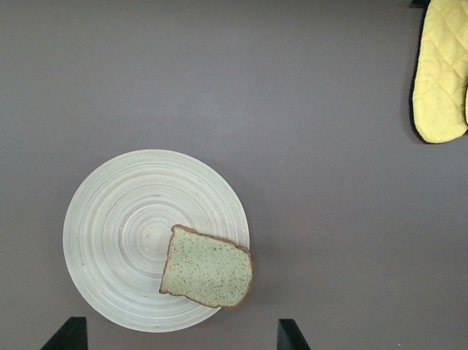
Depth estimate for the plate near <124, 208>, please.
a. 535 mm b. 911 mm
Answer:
a
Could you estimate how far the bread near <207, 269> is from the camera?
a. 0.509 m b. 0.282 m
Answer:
a
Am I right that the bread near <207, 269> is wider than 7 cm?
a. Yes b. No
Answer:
a
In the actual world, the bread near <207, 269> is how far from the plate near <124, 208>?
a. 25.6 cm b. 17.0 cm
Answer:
b
